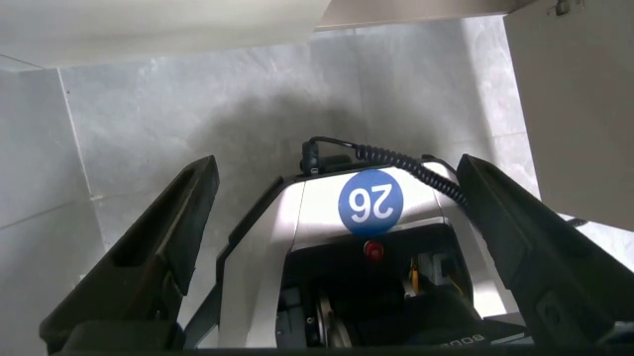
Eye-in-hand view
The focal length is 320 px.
What's the z-distance of the spot at (x=250, y=185) from the camera? Report lengths in millimetres. Just the number. 675
Is the spot at (x=360, y=339) nearer to the camera than the spot at (x=605, y=189), or the other way round? spot at (x=360, y=339)
What is the depth value of the spot at (x=441, y=263)? Report lengths in millimetres. Just the number. 545
Distance of the spot at (x=499, y=117) from the lens? Report lengths in millimetres. Just the number. 757
Along the viewing direction, how far away is the spot at (x=263, y=199)? Report lengths in millimetres. Just the number. 467
what is distance of the spot at (x=261, y=91) to the camera
Report lengths in millimetres. Just the number. 636
